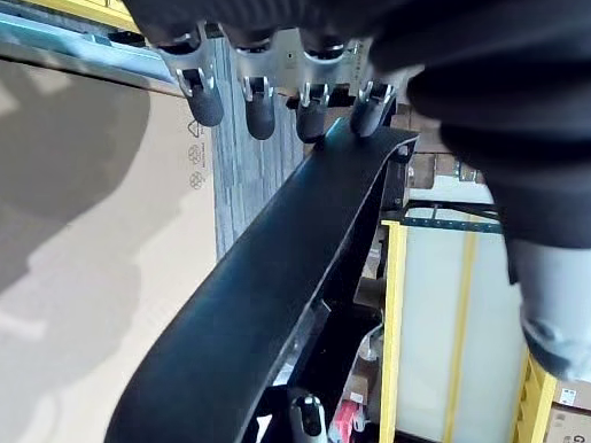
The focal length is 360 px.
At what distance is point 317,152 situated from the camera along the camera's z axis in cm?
15.4

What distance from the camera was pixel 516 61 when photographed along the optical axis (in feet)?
0.180

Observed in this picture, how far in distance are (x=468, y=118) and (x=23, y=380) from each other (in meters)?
0.328

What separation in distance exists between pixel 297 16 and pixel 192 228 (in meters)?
0.376

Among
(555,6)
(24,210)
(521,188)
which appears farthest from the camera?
(24,210)

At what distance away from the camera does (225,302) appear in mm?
105

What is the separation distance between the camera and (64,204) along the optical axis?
0.279 metres

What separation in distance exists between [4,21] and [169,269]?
0.806 feet

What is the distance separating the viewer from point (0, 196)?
239 mm

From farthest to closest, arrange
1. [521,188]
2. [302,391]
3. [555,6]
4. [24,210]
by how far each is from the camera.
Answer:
[24,210] > [302,391] > [521,188] > [555,6]

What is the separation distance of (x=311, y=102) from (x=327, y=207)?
0.046 metres

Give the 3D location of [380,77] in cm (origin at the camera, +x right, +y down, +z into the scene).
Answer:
(3.3, -5.6, 14.2)

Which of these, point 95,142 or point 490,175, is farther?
point 95,142

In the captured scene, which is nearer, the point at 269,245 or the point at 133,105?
the point at 269,245

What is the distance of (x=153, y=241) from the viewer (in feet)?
1.198

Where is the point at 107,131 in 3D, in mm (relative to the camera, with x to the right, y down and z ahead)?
(-161, -77, 310)

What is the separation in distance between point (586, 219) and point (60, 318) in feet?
1.079

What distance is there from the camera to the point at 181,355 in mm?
96

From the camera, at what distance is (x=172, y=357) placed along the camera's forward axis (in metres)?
0.096

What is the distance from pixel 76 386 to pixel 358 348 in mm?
236

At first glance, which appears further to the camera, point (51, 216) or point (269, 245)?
point (51, 216)

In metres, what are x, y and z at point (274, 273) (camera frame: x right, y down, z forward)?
(-0.006, 0.016, 0.111)

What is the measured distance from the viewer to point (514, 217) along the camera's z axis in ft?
0.242
